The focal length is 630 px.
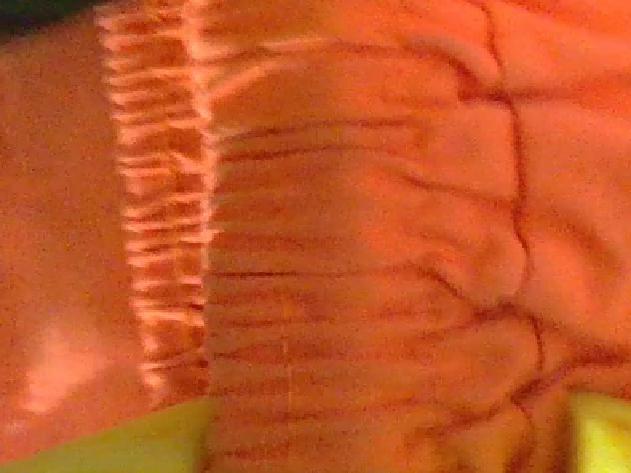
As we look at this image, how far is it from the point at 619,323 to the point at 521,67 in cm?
3.9

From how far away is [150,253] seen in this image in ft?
0.33

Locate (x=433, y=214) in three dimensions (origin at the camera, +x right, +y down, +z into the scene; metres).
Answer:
(0.017, -0.003, 0.088)

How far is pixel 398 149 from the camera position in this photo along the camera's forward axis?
8.8 cm

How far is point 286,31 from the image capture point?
0.09 metres

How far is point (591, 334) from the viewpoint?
84mm

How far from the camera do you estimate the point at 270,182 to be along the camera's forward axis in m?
0.09

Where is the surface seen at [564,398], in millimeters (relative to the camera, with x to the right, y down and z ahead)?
(34, 22, 84)

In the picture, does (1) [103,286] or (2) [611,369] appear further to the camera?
(1) [103,286]

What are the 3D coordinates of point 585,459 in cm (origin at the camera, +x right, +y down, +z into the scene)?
(3.4, 2.8, 7.7)

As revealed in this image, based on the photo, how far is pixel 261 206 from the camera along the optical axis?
9.1cm

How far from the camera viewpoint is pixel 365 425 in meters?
0.08

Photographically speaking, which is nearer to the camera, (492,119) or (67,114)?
(492,119)

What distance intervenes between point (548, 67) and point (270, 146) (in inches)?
1.63

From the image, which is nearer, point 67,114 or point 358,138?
point 358,138

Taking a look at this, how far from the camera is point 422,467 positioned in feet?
0.27

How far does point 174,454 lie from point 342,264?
31 millimetres

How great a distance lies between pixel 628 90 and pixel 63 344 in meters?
0.10

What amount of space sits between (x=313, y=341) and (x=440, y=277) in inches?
0.77

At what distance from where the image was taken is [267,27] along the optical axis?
8.8 centimetres
